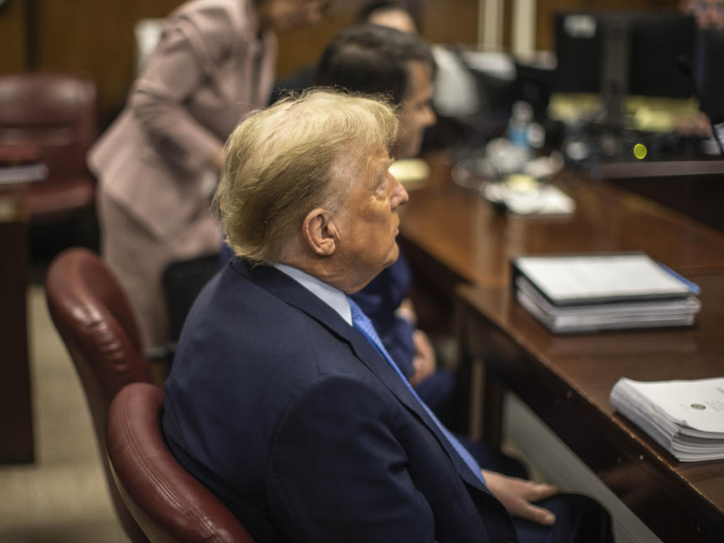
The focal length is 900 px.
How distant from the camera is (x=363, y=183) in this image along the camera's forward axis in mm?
1248

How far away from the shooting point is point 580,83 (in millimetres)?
3818

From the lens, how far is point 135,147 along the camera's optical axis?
8.63 ft

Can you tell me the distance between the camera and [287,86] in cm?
352

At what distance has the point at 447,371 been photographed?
94.0 inches

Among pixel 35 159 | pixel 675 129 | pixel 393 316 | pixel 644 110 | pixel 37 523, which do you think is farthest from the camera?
pixel 644 110

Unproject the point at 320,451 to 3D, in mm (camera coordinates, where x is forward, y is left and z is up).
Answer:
(1061, 49, -213)

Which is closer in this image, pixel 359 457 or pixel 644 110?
pixel 359 457

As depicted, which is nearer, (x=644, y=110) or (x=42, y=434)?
(x=42, y=434)

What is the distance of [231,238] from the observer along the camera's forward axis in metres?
1.27

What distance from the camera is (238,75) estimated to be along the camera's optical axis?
8.48ft

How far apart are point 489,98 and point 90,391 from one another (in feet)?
8.73

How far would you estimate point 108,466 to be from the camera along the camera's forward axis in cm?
147

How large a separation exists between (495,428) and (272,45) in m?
1.32

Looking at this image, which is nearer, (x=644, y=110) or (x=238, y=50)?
(x=238, y=50)

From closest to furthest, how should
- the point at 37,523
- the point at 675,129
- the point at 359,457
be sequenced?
the point at 359,457 < the point at 37,523 < the point at 675,129

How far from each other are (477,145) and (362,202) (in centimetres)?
258

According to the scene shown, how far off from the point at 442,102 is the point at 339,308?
319 cm

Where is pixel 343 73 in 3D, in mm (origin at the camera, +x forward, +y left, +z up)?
(1955, 41, 431)

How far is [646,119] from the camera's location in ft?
14.9

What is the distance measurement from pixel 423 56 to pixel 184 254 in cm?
103

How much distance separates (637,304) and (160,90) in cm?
142

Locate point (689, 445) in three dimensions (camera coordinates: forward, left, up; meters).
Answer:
(1.27, -0.46, -0.24)
